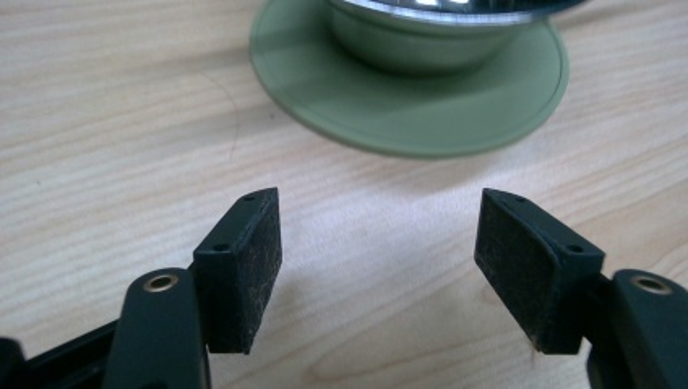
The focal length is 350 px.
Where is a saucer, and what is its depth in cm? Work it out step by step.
Location: (460, 114)
Edge pixels: (255, 68), (562, 97)
Size in pixels = sqrt((562 - 255)^2 + (97 - 68)^2) = 308 px
Actual size: about 14.2 cm
Depth = focal length * actual size / size in pixels = 350 * 14.2 / 308 = 16.1 cm
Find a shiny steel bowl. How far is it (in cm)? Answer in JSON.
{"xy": [414, 36], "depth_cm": 12.9}
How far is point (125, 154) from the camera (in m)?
0.14
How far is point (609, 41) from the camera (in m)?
0.19
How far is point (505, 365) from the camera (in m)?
0.10
